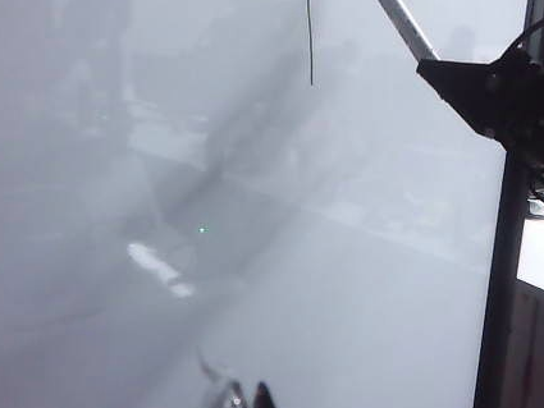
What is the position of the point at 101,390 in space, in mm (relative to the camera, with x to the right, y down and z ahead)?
(-129, 142, 462)

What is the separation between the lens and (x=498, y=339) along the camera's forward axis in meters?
0.759

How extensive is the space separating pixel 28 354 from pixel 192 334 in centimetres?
12.8

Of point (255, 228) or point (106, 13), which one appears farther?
point (255, 228)

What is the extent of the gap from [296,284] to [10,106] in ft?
0.968

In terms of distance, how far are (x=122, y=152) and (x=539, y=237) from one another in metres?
1.317

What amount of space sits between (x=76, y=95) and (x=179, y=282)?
0.561ft

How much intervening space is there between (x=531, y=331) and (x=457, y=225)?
1.027 m

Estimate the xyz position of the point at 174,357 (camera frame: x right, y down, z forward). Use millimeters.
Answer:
(-80, 127, 494)

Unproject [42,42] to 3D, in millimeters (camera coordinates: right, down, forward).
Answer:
(-142, -100, 365)

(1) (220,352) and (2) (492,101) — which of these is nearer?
(2) (492,101)

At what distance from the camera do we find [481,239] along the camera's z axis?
0.712 metres

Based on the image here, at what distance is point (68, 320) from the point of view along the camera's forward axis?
430 millimetres

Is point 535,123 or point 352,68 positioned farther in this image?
point 352,68

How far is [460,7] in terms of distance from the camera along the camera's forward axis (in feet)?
1.940

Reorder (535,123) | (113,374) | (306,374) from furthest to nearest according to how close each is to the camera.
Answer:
(306,374), (113,374), (535,123)

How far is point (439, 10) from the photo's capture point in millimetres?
575

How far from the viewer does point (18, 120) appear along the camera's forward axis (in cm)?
37.1

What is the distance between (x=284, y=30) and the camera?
47.2 cm

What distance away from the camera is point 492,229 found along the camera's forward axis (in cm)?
72.0

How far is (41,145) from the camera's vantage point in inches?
15.13

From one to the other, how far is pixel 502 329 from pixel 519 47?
49.8 cm

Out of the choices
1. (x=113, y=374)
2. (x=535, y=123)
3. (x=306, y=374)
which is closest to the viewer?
(x=535, y=123)
